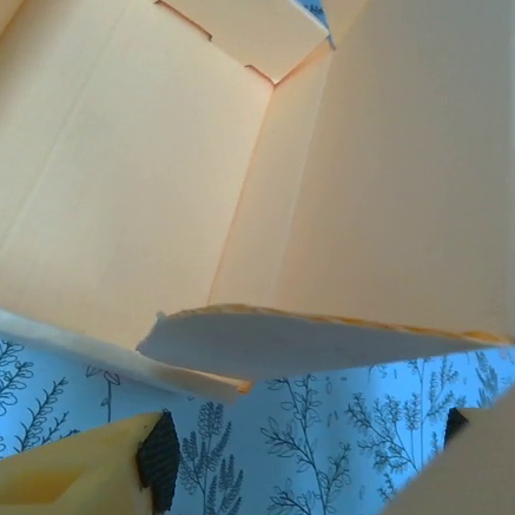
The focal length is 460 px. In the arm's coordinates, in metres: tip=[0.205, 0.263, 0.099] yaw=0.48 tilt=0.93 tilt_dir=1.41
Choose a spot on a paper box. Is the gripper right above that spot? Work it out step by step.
Paper box: pixel (158, 144)
Where the gripper would land: (154, 412)
Error right in the picture ≈ -0.006 m
Error up in the picture ≈ 0.100 m
Picture right, in the arm's axes = (cos(yaw), sin(yaw)) = (cos(0.48), sin(0.48)) = (0.887, 0.462)
Picture up, in the arm's axes = (-sin(yaw), cos(yaw)) = (-0.462, 0.887)
Move = error right * picture right + error up * picture up = -0.006 * (0.887, 0.462) + 0.100 * (-0.462, 0.887) = (-0.052, 0.086) m
Target = tip + move = (0.205, 0.263) + (-0.052, 0.086) = (0.153, 0.349) m
Length of the move = sqrt((-0.052)^2 + 0.086^2) = 0.100 m
Lined up (within 0.02 m)? 0.100 >= 0.02, so no
